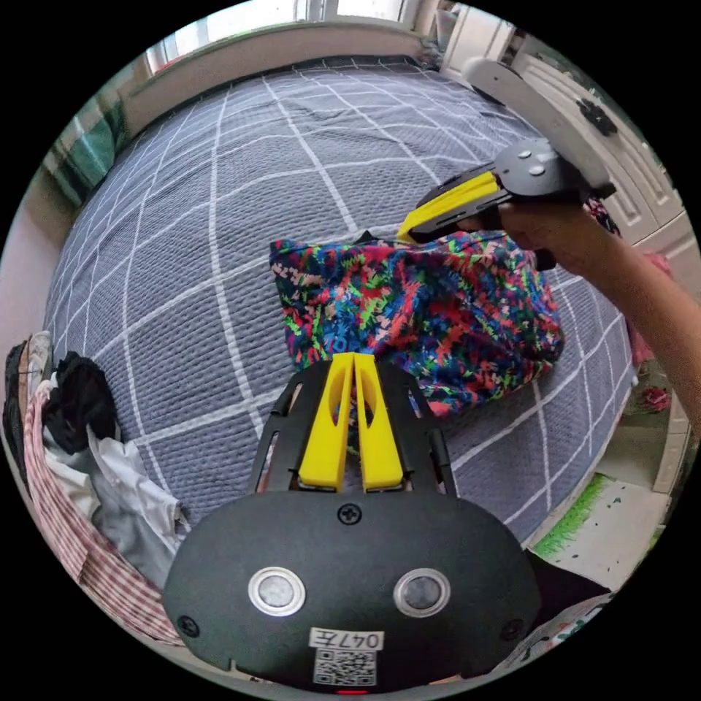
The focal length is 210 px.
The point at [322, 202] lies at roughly 23cm from the camera.
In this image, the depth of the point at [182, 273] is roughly 19cm.
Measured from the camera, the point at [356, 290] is 18cm away.
